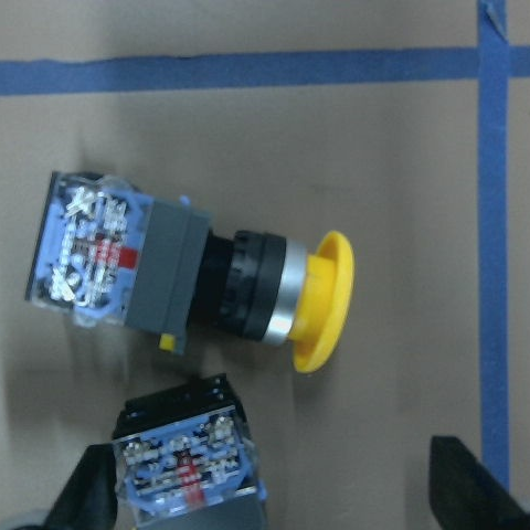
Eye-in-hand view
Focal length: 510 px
Prompt: Which side would I find the yellow button at <193, 272> on relative to my fingers, left or right?
Response: left

